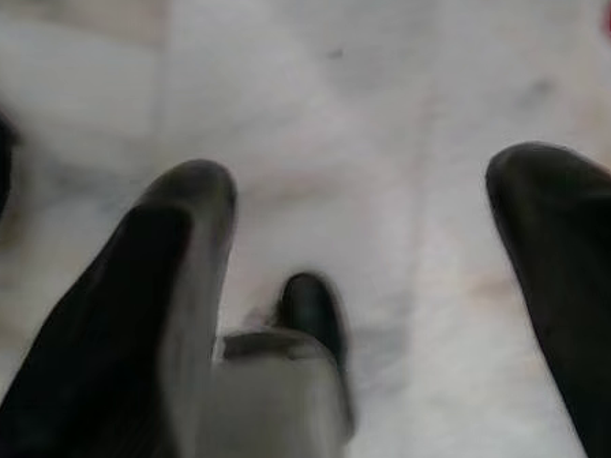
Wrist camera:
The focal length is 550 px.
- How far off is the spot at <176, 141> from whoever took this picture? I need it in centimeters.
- 63.8 cm
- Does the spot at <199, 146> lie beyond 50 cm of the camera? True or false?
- true
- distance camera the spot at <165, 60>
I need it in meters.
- 0.646 m
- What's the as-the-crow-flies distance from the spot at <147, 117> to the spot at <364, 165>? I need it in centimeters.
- 26.4 cm
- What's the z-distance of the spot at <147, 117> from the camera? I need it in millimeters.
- 646 mm
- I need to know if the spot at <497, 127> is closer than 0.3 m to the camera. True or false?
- false
